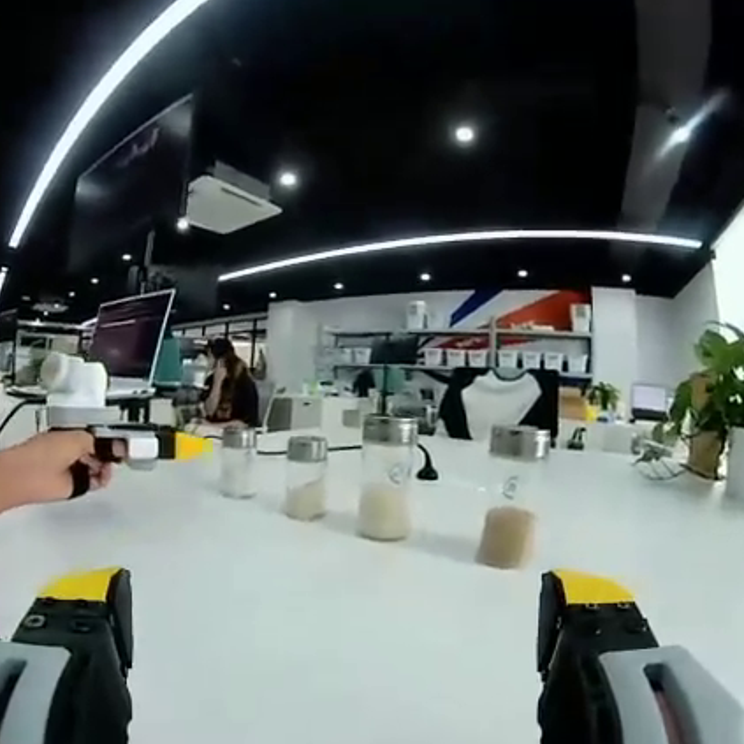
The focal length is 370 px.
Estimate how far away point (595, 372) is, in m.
4.014
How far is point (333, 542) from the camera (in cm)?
34.3
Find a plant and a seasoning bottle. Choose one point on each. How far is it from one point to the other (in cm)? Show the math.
Plant: at (604, 393), depth ≈ 247.9 cm
Seasoning bottle: at (387, 437), depth ≈ 34.1 cm
Gap across the image ≈ 216.9 cm
Depth gap = 247.9 − 34.1 = 213.8 cm
Total distance = √(gap across the image² + depth gap²) = √(216.9² + 213.8²) = 304.6 cm
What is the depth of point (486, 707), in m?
0.126
